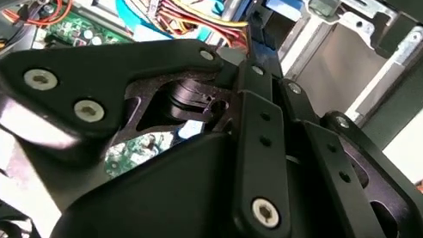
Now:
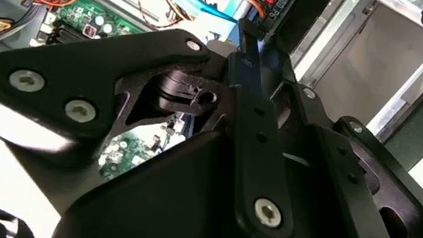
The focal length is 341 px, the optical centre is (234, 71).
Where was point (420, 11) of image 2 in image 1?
[369, 36]
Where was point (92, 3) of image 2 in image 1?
[79, 17]
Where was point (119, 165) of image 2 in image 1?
[119, 163]
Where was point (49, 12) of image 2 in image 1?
[39, 29]
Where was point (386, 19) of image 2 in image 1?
hidden
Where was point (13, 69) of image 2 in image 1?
on the gripper
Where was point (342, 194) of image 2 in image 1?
on the gripper
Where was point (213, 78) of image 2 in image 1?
moved
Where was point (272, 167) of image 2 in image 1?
on the gripper
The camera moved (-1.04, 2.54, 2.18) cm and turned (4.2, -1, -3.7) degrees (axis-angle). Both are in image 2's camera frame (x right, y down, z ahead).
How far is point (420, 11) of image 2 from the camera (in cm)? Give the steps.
Same point in image 1: (369, 36)
Lens distortion: small
Corrected for the turn = (369, 36) rotated by (-4.2, 1, 3.7) degrees = (377, 70)
Parallax in y = 70 - 11 = 59 px
Pixels from centre = 70 - 71 = -1 px
Depth = (focal length * move down - pixels from centre * move ahead) / parallax = (341 * 2.54 - (-1) * 2.18) / 59 = (866.14 - (-2.18)) / 59 = 868.32 / 59 = 14.7 cm
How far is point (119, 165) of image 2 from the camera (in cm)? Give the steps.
Same point in image 1: (119, 163)
Lens distortion: small
Corrected for the turn = (119, 163) rotated by (-4.2, 1, 3.7) degrees = (117, 182)
Parallax in y = 182 - 165 = 17 px
Pixels from centre = 182 - 71 = 111 px
Depth = (focal length * move down - pixels from centre * move ahead) / parallax = (341 * 2.54 - 111 * 2.18) / 17 = (866.14 - 241.98) / 17 = 624.16 / 17 = 36.7 cm
